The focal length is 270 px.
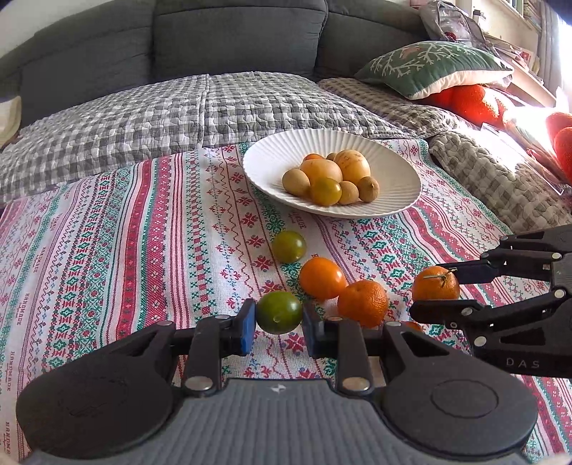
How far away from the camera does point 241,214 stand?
0.902 ft

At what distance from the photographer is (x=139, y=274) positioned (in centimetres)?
21.4

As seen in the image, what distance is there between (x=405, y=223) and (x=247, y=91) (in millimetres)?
430

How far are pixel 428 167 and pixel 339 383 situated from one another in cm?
44.3

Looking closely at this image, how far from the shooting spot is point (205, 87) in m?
0.555

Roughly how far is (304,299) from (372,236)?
4.18 inches

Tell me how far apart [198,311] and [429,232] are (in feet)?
0.842

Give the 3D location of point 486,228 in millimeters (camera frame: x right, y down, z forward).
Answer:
(282, -23, 278)

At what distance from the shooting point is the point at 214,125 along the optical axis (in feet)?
1.264

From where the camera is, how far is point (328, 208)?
252 millimetres

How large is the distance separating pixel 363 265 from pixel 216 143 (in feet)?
0.951

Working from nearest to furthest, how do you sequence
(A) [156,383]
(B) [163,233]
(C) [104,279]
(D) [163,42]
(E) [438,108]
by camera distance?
(A) [156,383]
(C) [104,279]
(B) [163,233]
(E) [438,108]
(D) [163,42]

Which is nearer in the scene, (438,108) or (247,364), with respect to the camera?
(247,364)

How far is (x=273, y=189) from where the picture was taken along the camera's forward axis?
0.259 m

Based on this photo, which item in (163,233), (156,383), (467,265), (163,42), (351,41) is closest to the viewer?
(156,383)

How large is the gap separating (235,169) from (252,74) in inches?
21.20

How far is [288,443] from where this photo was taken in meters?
0.042

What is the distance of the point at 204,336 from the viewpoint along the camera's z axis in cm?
8.6

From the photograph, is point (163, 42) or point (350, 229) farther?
point (163, 42)

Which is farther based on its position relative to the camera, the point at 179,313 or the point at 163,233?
the point at 163,233

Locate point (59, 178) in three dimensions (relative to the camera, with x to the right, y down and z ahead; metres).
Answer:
(-0.364, -0.110, 0.321)

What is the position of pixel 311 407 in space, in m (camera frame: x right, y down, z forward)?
(0.008, 0.037, 0.052)

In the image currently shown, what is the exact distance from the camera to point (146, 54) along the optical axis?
644 millimetres
